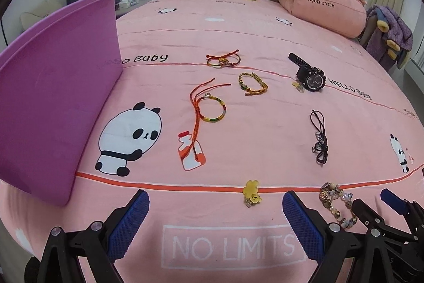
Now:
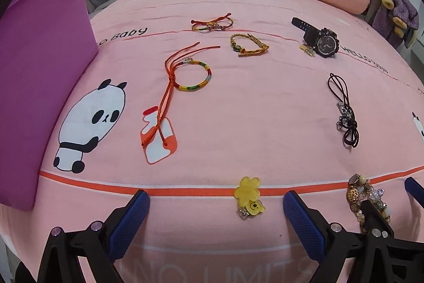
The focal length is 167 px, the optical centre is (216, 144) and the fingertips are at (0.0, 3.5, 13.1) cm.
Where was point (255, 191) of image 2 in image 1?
[255, 188]
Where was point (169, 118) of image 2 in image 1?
[198, 140]
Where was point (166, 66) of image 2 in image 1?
[191, 98]
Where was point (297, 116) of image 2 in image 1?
[284, 143]
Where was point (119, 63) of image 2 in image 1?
[149, 88]
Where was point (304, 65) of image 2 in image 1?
[294, 101]
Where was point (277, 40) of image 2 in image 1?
[275, 77]
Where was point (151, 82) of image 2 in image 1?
[180, 110]
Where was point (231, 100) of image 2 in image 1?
[240, 131]
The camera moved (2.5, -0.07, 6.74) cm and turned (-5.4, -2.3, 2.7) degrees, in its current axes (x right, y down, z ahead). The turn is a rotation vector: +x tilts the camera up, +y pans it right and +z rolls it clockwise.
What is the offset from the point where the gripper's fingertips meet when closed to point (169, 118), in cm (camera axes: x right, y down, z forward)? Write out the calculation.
Same point in image 1: (198, 140)
Lens distortion: small
Without the rotation = (198, 140) rotated by (5.4, 2.3, -2.7) degrees = (204, 125)
Shift in x = 204 - 169 = 35 px
Pixels from centre = 204 - 216 = -12 px
Depth = (focal length * move right - pixels from centre * move ahead) / shift = (167 * 2.5 - (-12) * 6.74) / 35 = (417.5 - (-80.88)) / 35 = 498.38 / 35 = 14.2 cm
Right of the camera ~ -4.2 cm
Down from the camera ~ -2.3 cm
From the fingertips = (right, down, depth) - fingertips = (-4.2, -2.3, 14.2) - (0.0, 3.5, 13.1) = (-4.2, -5.8, 1.1) cm
Between the fingers? no
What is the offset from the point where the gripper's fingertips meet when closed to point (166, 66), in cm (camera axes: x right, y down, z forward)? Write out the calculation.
Same point in image 1: (191, 98)
Lens distortion: too large to triangulate
Depth by eye ~ 17.1 cm
Right of the camera ~ -5.8 cm
Down from the camera ~ -9.0 cm
From the fingertips = (right, down, depth) - fingertips = (-5.8, -9.0, 17.1) - (0.0, 3.5, 13.1) = (-5.8, -12.5, 4.0) cm
Between the fingers? no
